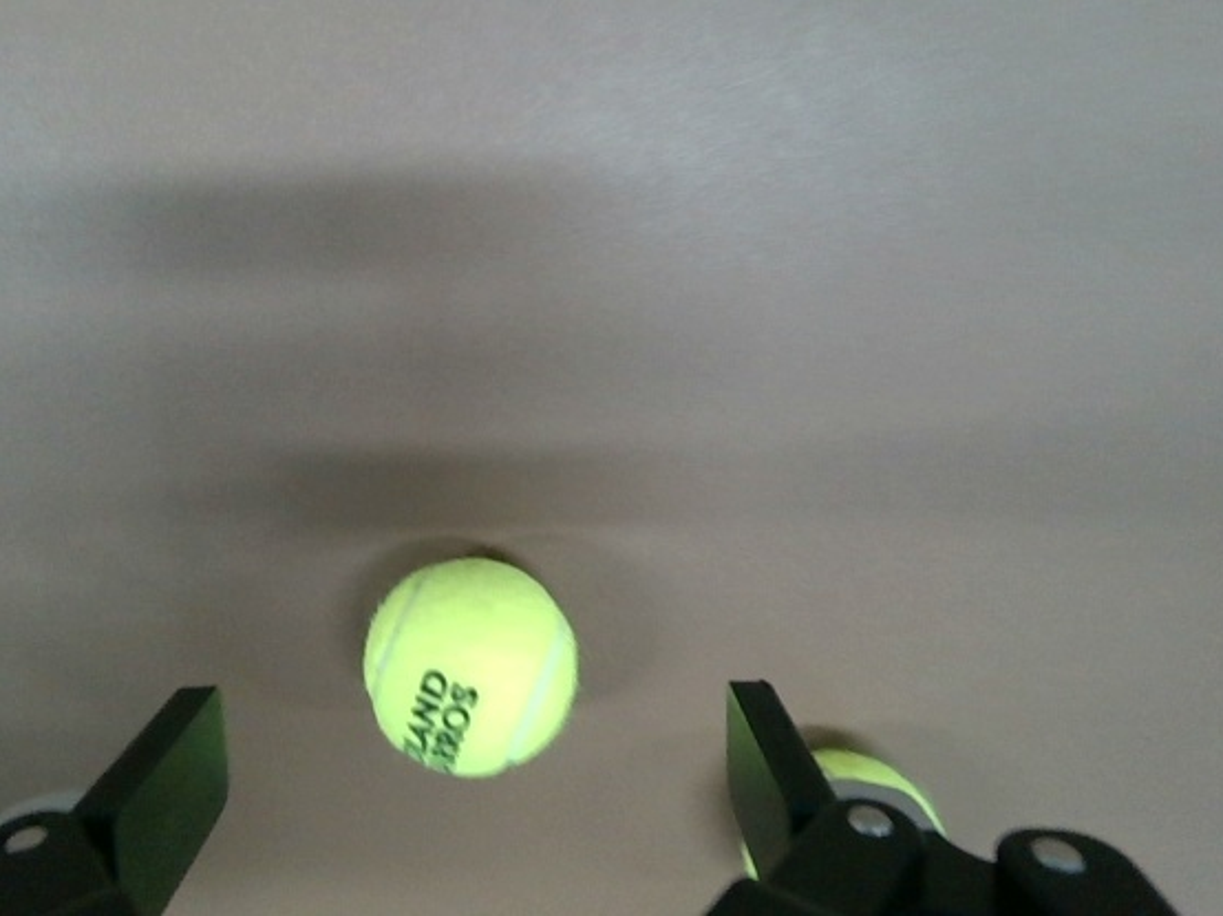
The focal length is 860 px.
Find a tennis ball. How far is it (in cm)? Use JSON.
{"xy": [471, 645], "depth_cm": 25.5}
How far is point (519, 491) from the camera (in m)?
0.30
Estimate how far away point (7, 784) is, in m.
0.33
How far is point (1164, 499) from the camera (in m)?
0.30
